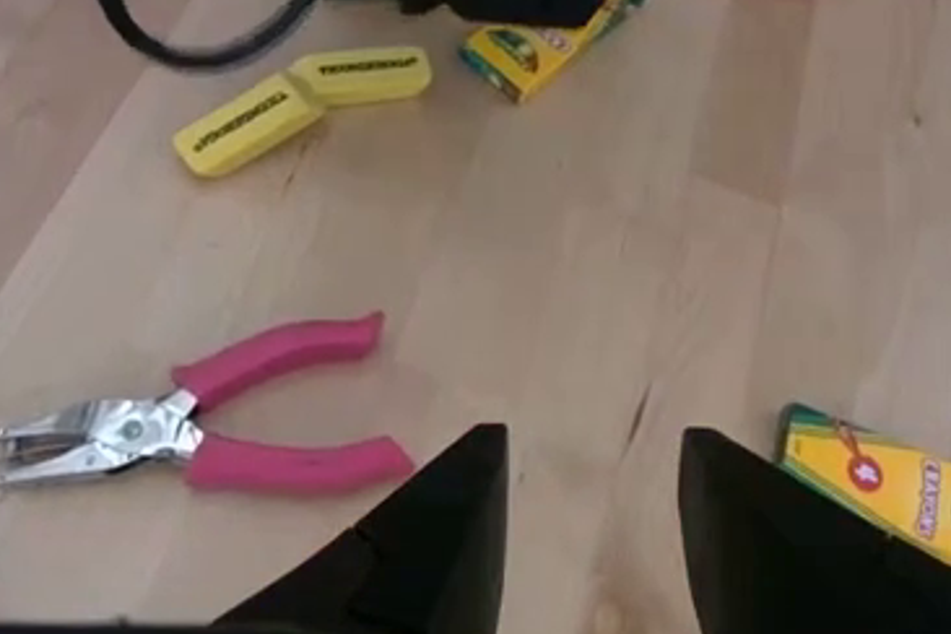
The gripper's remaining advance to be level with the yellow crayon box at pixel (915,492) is 0.199 m.
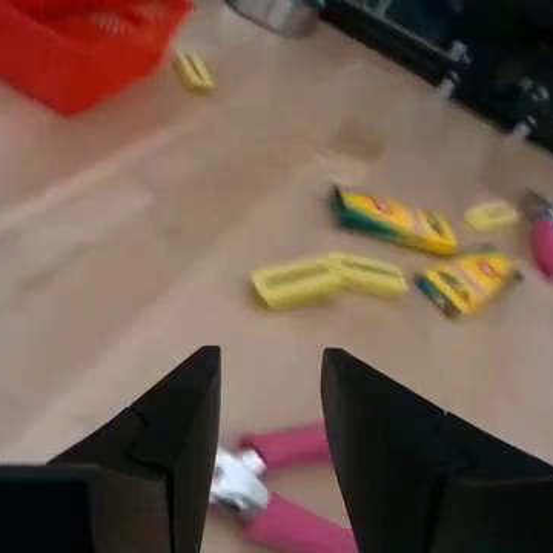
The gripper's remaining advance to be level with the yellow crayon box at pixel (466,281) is 0.233 m.
